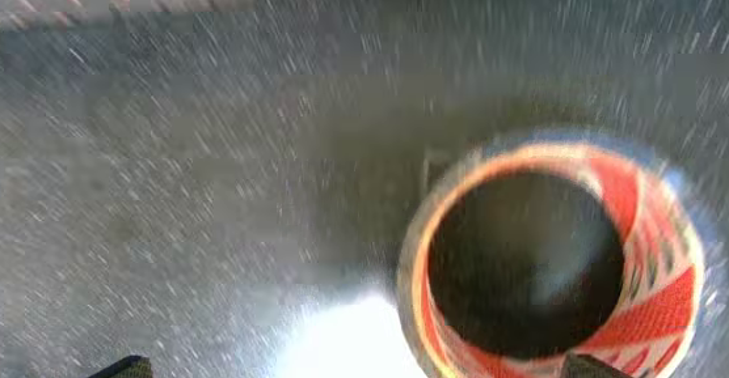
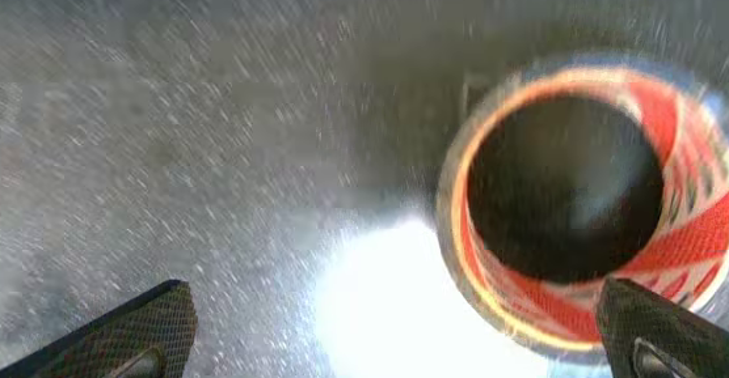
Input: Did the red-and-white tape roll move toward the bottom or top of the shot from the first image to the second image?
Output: top
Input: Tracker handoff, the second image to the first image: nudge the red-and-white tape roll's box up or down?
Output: down
